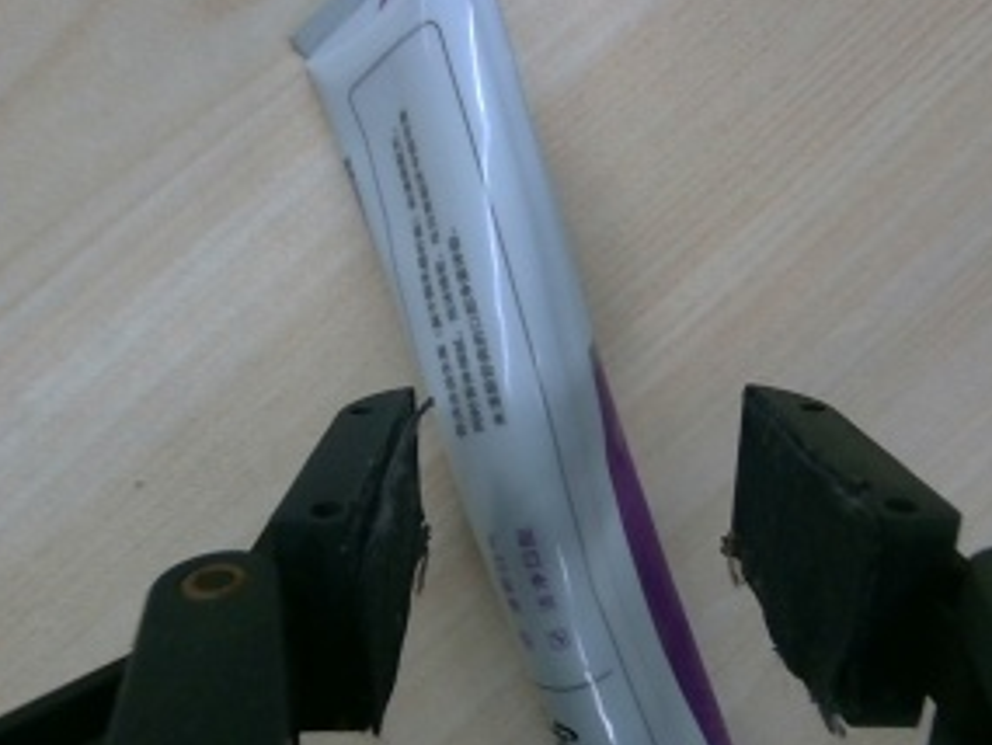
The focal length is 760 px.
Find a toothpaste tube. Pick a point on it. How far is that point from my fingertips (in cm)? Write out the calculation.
Where the fingertips would meet: pixel (590, 432), depth ≈ 11.2 cm
Toothpaste tube: pixel (516, 370), depth ≈ 11.4 cm
Forward = object depth - fingertip depth = 11.4 - 11.2 = 0.2 cm
Right of the fingertips ≈ -1.1 cm
Down from the fingertips ≈ -0.9 cm
Total distance = sqrt(forward^2 + right^2 + down^2) = sqrt(0.2^2 + (-1.1)^2 + (-0.9)^2) = 1.4 cm
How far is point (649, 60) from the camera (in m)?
0.14
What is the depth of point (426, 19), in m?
0.11
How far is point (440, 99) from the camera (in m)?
0.11
